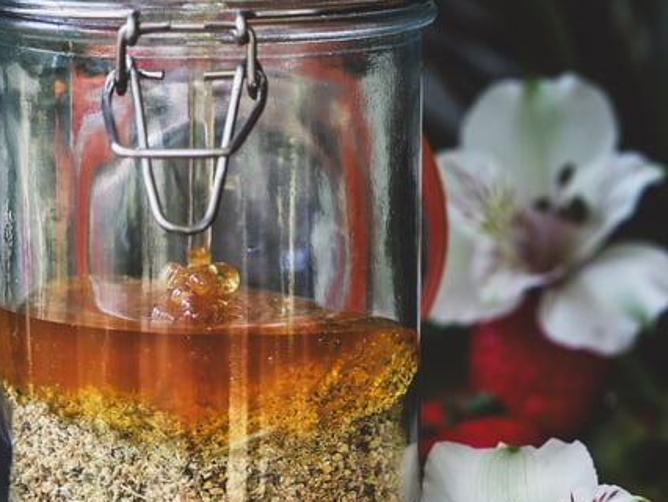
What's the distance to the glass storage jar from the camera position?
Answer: Approximately 57.8 cm.
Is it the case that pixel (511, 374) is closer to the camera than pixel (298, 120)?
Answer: No.
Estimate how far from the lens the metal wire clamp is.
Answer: Approximately 55.2 cm.
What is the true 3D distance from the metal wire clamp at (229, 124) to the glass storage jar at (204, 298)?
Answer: Approximately 4.6 cm.
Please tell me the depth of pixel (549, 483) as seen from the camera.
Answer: Approximately 59.2 cm.
